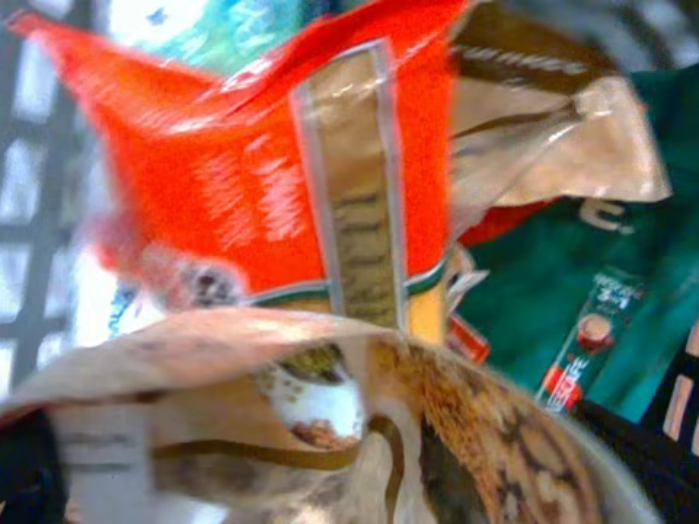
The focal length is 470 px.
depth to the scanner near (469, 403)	Not in frame
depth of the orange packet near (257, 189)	11.1 cm
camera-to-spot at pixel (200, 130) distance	11.0 cm
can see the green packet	True
